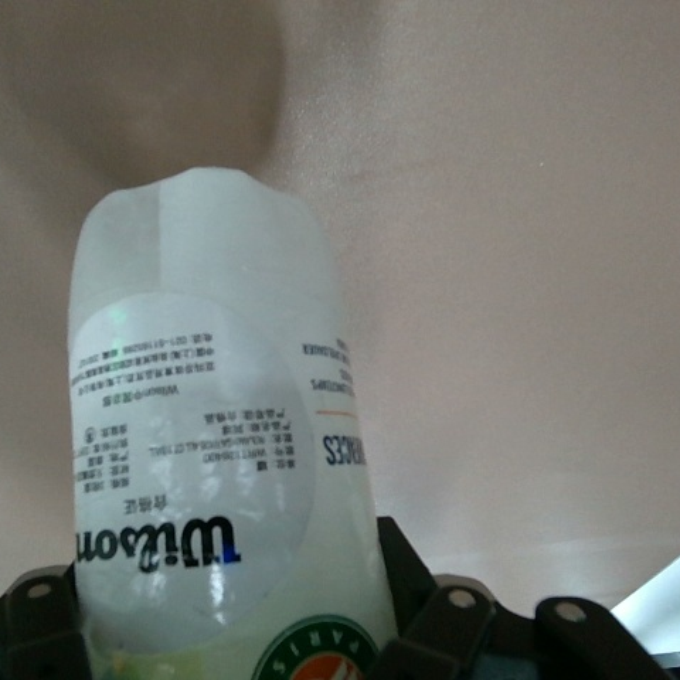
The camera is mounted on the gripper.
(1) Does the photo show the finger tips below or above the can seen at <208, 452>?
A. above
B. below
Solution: B. below
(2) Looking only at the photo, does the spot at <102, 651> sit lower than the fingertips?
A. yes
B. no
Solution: A. yes
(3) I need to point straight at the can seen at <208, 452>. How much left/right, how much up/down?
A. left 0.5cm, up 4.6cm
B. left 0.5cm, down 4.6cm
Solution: A. left 0.5cm, up 4.6cm
